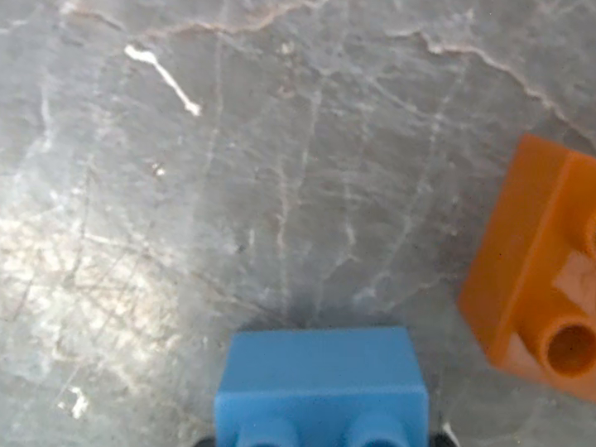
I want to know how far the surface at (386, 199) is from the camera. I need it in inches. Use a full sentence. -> In camera coordinates, the surface at (386, 199) has a depth of 3.8 in.
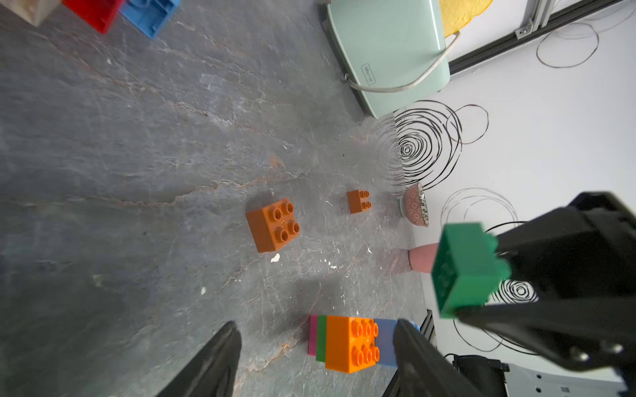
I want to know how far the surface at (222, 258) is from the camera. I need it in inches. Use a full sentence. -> In camera coordinates, the surface at (222, 258) has a depth of 5.8 in.
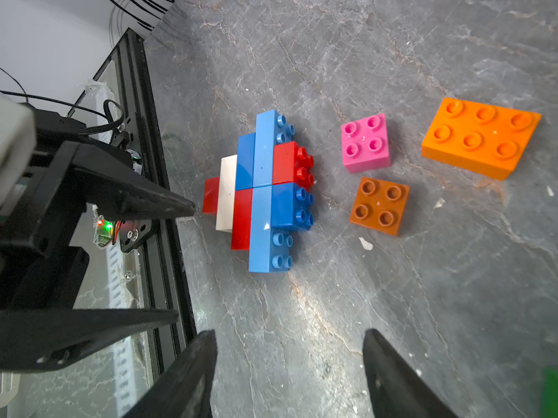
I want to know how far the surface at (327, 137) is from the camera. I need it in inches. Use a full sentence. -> In camera coordinates, the surface at (327, 137) has a depth of 8.0 in.
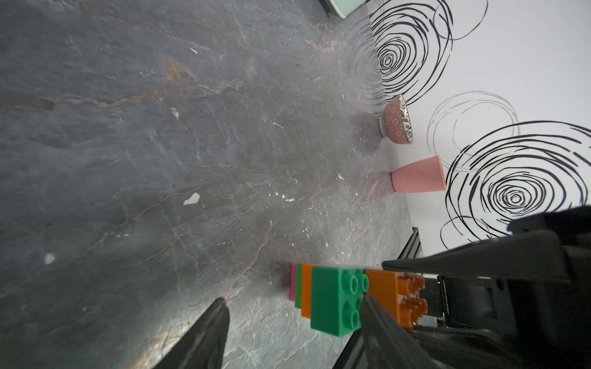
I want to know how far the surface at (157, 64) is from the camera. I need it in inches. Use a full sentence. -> In camera coordinates, the surface at (157, 64) has a depth of 5.2 in.
